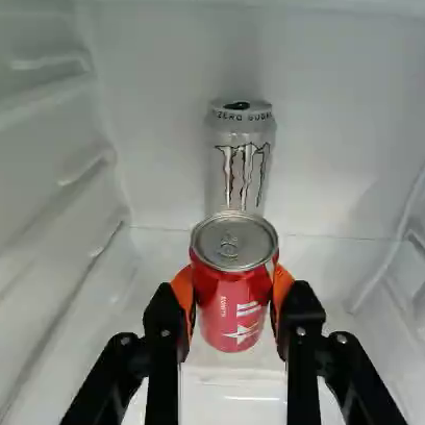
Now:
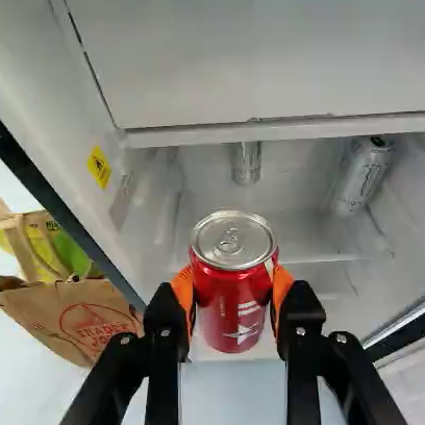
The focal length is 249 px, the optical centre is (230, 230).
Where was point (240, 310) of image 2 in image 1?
moved
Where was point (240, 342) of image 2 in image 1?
moved
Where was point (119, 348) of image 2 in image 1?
on the gripper
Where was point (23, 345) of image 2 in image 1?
out of view
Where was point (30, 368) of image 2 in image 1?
out of view
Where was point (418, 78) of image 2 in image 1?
out of view
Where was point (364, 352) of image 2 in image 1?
on the gripper
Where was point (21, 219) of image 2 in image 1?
out of view
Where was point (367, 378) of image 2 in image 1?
on the gripper
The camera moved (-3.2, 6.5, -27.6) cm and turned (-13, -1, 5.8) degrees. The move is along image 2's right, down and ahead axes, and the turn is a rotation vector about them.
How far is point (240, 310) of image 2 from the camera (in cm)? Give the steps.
Same point in image 1: it moved, so can't triangulate
Depth by eye: about 16.6 cm
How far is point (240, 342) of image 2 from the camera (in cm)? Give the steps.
Same point in image 1: it moved, so can't triangulate
Depth by eye: about 19.8 cm
